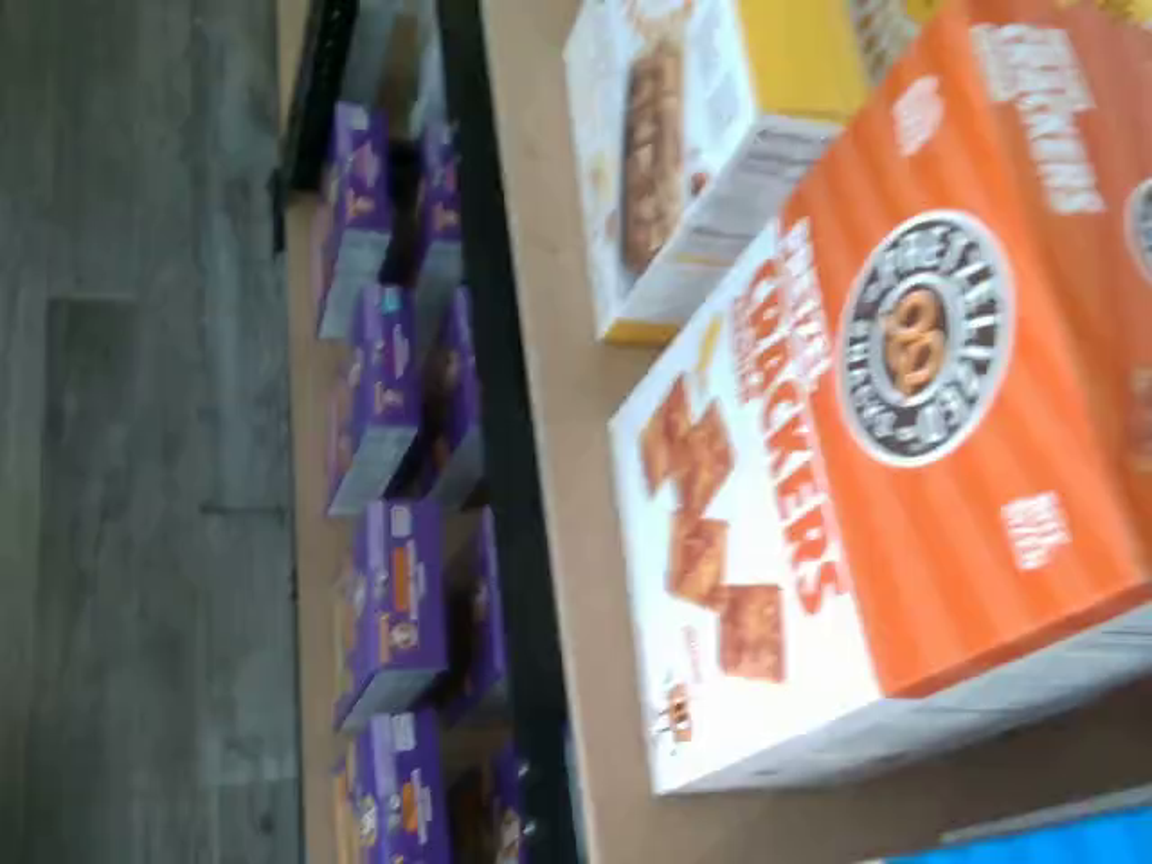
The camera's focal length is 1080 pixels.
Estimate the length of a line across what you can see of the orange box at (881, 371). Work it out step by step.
True size ≈ 18.9 cm
Opposite edges: (881, 85), (881, 764)
Size in the image = 764 - 85 = 679 px
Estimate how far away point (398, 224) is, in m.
1.13
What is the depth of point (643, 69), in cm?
40.4
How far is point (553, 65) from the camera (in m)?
0.49
